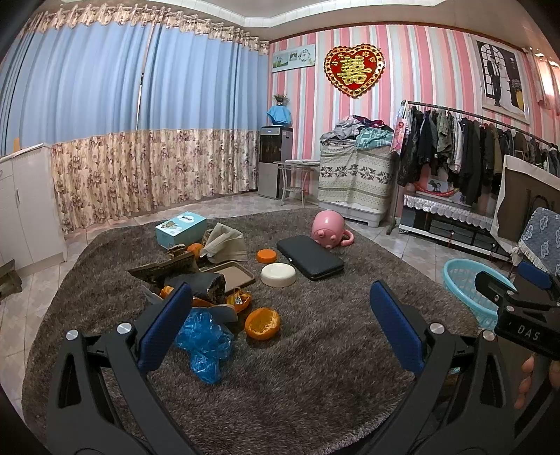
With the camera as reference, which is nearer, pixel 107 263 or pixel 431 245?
pixel 107 263

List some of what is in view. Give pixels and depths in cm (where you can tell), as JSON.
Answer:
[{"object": "black case", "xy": [310, 257], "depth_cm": 41.4}, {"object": "crumpled blue plastic bag", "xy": [205, 345], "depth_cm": 18.9}, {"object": "shaggy brown rug", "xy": [315, 350], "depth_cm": 22.4}, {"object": "clothes rack", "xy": [473, 154]}]

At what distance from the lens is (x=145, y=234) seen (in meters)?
0.472

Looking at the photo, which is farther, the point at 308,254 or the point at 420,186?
the point at 420,186

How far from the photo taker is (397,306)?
0.263 ft

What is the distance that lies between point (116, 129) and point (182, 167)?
96.0cm

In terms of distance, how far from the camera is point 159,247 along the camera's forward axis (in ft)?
1.406

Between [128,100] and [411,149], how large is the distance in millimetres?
2775

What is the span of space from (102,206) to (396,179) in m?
3.050

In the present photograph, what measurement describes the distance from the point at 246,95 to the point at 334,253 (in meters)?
2.932

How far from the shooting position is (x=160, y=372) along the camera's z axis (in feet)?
0.560

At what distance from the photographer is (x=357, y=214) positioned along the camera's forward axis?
2.129 meters

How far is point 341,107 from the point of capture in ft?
7.756

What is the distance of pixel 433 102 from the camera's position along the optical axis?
164.7 centimetres

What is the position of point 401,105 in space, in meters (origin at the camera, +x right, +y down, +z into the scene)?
(1.218, -1.178, 1.683)

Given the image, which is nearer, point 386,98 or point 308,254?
point 308,254

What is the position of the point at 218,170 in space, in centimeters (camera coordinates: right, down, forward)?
(-80.5, -69.0, 273.3)

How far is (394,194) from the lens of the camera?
207.6 centimetres
